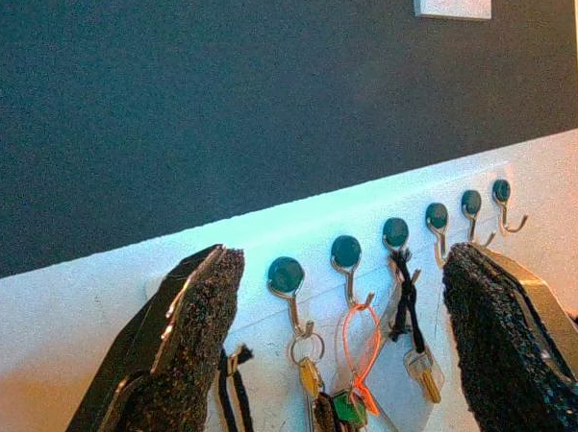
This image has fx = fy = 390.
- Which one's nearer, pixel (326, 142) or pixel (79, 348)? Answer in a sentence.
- For pixel (326, 142) versus pixel (79, 348), closer to the camera is pixel (79, 348).
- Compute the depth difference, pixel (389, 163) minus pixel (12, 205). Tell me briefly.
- The difference in camera distance, pixel (389, 163) minus pixel (12, 205), is 10.0cm.
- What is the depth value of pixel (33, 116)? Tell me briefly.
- The range from the camera to pixel (33, 116) is 15.1cm.
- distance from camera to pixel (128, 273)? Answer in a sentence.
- The distance between the camera and pixel (128, 273) comes out to 16.8cm.
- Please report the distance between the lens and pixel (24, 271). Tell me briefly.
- Pixel (24, 271) sits 15.0cm from the camera.
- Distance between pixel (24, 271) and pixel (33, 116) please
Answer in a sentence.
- A straight line from pixel (24, 271) to pixel (33, 116) would be 5.9cm long.
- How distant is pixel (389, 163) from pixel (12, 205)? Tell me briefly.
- Pixel (12, 205) and pixel (389, 163) are 19.7cm apart.
